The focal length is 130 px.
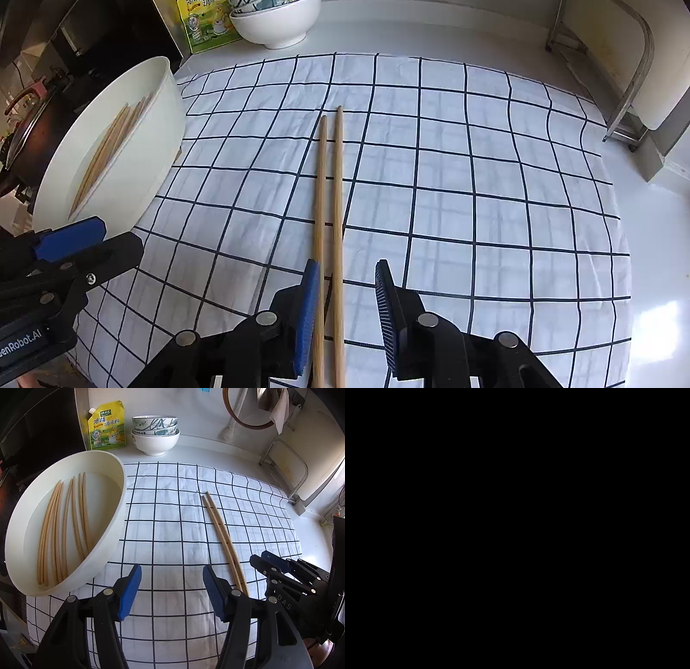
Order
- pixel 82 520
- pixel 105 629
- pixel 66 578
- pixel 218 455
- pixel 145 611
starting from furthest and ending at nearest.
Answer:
1. pixel 218 455
2. pixel 82 520
3. pixel 145 611
4. pixel 66 578
5. pixel 105 629

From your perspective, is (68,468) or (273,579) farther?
(68,468)

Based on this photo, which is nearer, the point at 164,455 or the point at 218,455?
the point at 164,455

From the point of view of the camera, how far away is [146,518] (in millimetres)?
232

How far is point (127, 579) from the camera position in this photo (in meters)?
0.090

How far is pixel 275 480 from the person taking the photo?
355 millimetres

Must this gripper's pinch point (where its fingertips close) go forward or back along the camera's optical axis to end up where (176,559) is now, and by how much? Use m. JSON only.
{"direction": "forward", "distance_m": 0.073}

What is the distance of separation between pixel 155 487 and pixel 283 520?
36.6cm

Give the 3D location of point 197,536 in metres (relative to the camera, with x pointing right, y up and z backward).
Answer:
(0.044, -0.006, -0.227)

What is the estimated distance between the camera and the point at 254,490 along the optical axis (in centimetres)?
30.2

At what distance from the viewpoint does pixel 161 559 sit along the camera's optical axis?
201mm

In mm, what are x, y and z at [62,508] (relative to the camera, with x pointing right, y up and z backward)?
(-221, 49, -195)

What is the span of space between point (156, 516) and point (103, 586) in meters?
0.151

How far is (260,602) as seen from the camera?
0.065 meters

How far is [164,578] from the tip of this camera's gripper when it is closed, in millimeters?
67

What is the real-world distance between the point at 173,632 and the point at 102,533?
181mm

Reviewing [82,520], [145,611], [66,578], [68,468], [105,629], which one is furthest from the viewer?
[68,468]

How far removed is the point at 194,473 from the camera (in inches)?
11.53

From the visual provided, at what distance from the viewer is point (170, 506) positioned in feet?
0.818

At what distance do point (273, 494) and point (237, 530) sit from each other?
209 mm

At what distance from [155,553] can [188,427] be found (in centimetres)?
41.5

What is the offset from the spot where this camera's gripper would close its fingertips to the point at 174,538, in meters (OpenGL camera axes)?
(0.005, 0.025, -0.089)

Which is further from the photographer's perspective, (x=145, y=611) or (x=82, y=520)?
(x=82, y=520)

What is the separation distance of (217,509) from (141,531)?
0.153m

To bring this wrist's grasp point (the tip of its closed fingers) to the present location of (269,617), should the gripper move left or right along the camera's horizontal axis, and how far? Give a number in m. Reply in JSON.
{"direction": "right", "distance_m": 0.055}

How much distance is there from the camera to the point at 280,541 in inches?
9.65

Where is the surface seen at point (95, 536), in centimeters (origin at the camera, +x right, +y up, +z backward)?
(-11.8, -0.6, -18.0)
